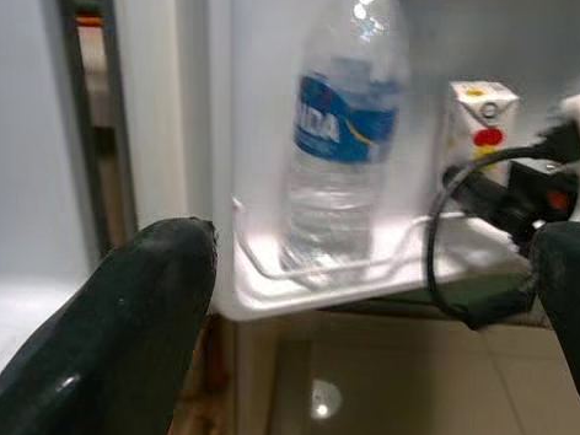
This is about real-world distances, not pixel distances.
Operator: Kindly provide the distance between the spot at pixel (315, 408) and the spot at pixel (105, 32).
Robot: 36.3 in
Operator: From this vantage point, how far off is the spot at pixel (23, 273)?
Robot: 14.5 in
Operator: How far is the spot at pixel (544, 230) from where the picture was taken?
Robot: 3.7 in
Operator: What's the range from the camera to the spot at pixel (124, 173)?
Robot: 13.0 in
